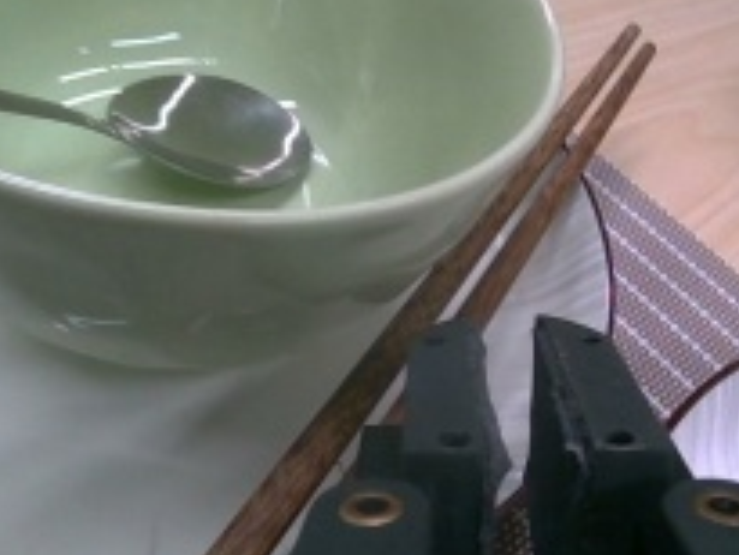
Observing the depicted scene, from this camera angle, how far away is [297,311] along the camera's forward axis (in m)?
0.12

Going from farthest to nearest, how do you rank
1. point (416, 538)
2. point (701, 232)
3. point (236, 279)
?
1. point (701, 232)
2. point (236, 279)
3. point (416, 538)

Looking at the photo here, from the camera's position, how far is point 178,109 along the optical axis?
17.6 centimetres

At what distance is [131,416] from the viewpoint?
0.510ft

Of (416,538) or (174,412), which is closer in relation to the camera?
(416,538)

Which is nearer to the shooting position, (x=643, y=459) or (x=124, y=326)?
(x=643, y=459)

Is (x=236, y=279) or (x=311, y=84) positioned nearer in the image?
(x=236, y=279)

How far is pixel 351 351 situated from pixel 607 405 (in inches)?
3.89

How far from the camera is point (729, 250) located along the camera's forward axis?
232 mm

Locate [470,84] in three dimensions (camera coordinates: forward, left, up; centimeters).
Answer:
(16.0, -2.1, 3.9)

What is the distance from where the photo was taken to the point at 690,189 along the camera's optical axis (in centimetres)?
24.8

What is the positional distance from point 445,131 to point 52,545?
0.11 meters

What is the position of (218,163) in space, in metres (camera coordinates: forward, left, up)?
(0.174, 0.032, 0.024)

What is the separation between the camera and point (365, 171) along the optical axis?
0.609 ft

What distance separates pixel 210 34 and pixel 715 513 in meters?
0.16

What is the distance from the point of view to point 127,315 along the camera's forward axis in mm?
110

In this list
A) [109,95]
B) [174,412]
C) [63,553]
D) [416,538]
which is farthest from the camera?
[109,95]

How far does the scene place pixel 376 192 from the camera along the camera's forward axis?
0.596ft

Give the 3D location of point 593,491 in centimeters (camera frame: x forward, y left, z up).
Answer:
(7.3, -2.2, -2.1)

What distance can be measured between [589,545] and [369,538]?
0.02 metres

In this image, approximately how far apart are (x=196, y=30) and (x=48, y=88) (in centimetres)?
3.7

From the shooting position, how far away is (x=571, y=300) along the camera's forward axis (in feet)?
0.54
